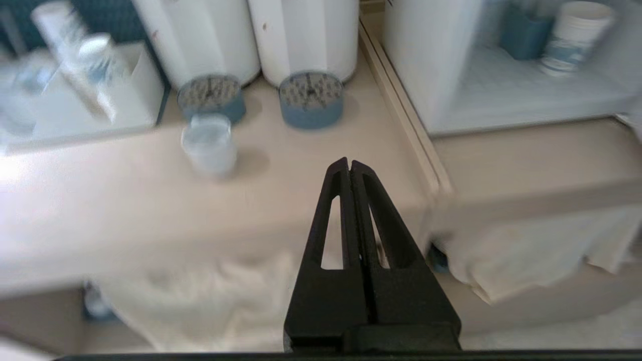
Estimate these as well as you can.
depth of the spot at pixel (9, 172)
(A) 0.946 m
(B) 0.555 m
(B) 0.555 m

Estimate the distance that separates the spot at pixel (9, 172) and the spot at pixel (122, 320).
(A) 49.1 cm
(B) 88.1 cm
(A) 49.1 cm

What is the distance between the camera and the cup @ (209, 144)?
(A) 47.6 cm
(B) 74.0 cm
(A) 47.6 cm

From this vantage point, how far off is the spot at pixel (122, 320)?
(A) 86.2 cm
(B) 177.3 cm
(A) 86.2 cm

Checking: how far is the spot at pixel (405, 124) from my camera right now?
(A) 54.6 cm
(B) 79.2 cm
(A) 54.6 cm

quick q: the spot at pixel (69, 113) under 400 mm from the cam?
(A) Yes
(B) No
(B) No

